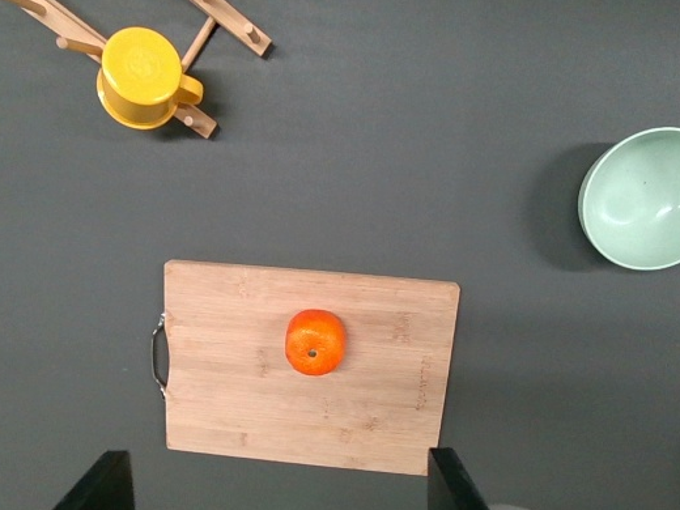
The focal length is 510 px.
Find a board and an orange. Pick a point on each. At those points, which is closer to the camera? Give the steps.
Board: at (238, 402), depth: about 60.8 cm
Orange: at (314, 347), depth: about 52.5 cm
Depths: 52.5 < 60.8
Closer: orange
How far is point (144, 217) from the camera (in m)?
0.576
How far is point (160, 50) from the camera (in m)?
0.441
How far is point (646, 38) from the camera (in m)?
0.497
